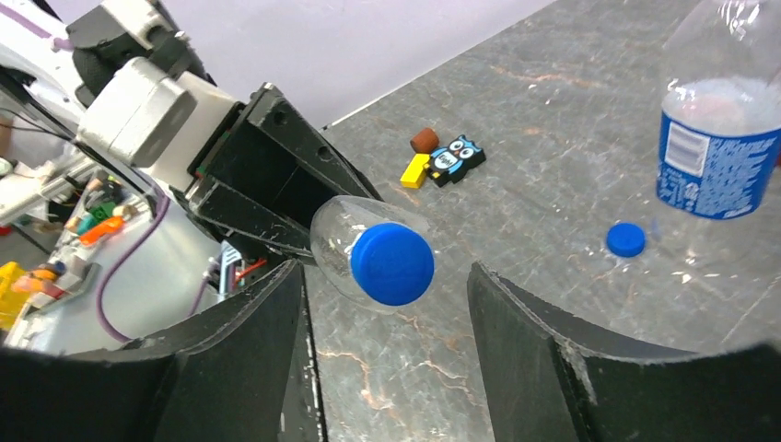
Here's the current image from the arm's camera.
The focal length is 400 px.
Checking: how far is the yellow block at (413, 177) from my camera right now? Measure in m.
0.510 m

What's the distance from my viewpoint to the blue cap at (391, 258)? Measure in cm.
14.5 cm

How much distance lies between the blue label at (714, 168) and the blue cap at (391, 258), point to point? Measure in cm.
22.4 cm

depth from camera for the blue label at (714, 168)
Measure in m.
0.241 m

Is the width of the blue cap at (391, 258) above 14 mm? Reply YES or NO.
YES

